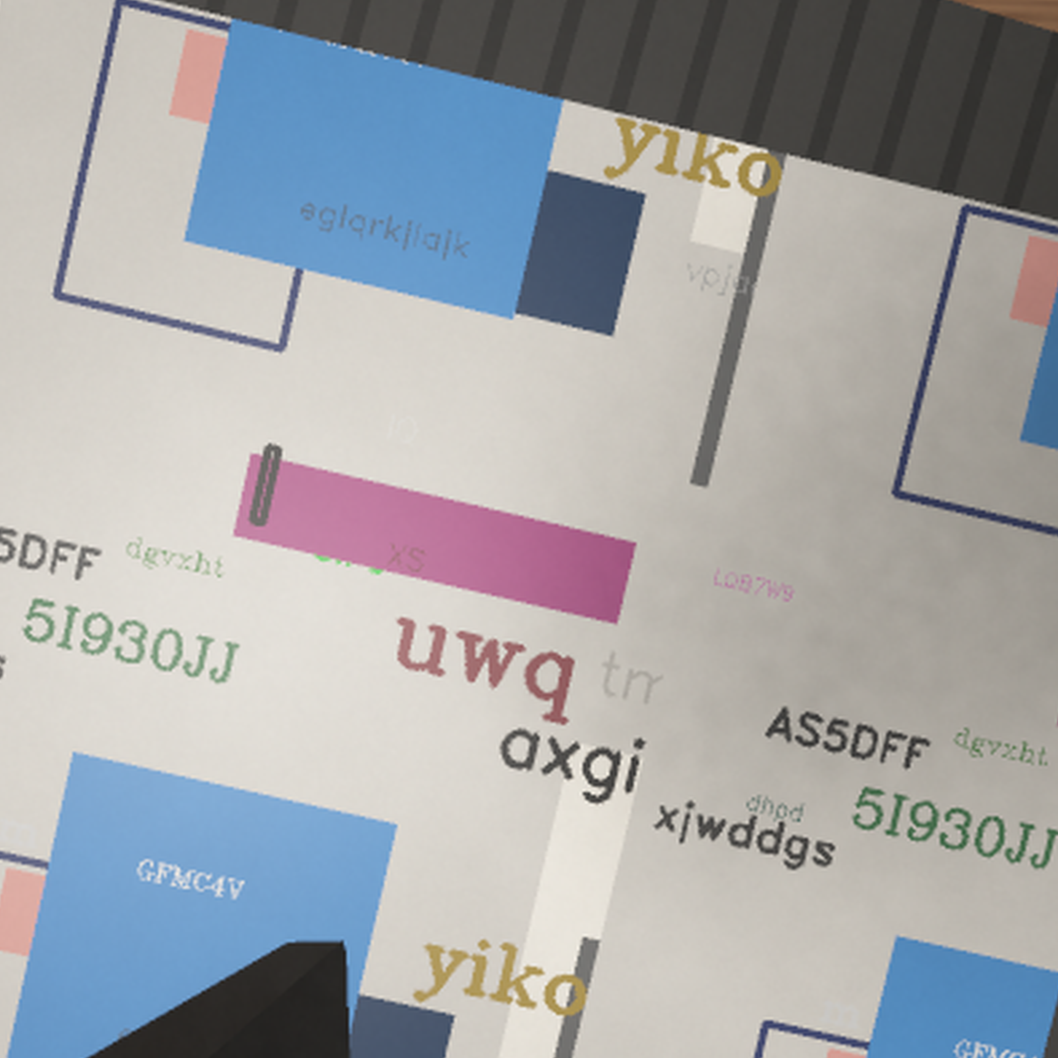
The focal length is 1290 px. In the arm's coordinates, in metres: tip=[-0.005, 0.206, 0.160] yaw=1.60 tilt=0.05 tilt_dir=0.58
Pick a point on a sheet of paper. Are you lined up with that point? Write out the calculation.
Sheet of paper: pixel (492, 597)
Where the gripper would land: (686, 776)
Error right in the picture ≈ -0.032 m
Error up in the picture ≈ 0.032 m
Picture right, in the arm's axes = (cos(yaw), sin(yaw)) = (cos(1.60), sin(1.60)) = (-0.029, 1.000)
Picture up, in the arm's axes = (-sin(yaw), cos(yaw)) = (-1.000, -0.029)
Move = error right · picture right + error up · picture up = -0.032 · (-0.029, 1.000) + 0.032 · (-1.000, -0.029) = (-0.031, -0.033) m
Target = tip + move = (-0.005, 0.206) + (-0.031, -0.033) = (-0.036, 0.173) m
Length of the move = √((-0.031)² + (-0.033)²) = 0.045 m
Lined up (within 0.02 m)? 0.045 ≥ 0.02, so no
